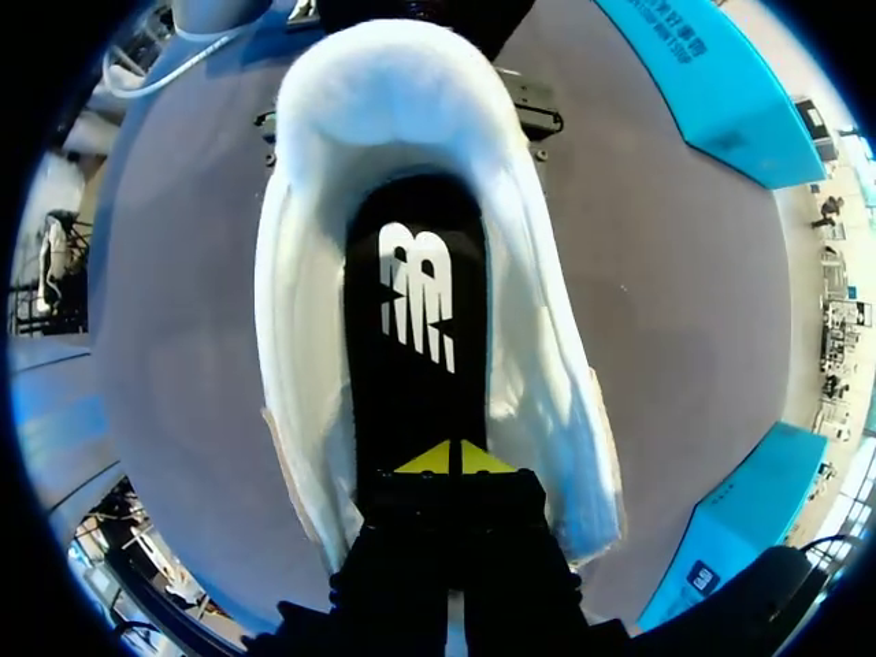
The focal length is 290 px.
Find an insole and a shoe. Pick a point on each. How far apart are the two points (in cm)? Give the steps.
Insole: at (415, 273), depth ~ 10.7 cm
Shoe: at (415, 322), depth ~ 11.0 cm
Offset across the image ~ 1.9 cm
Depth offset = 11.0 - 10.7 = 0.3 cm
Straight-line distance = sqrt(offset across the image**2 + depth offset**2) = sqrt(1.9**2 + 0.3**2) = 1.9 cm
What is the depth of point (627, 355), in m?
0.172
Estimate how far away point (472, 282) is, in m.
0.108
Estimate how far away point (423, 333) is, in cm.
11.1
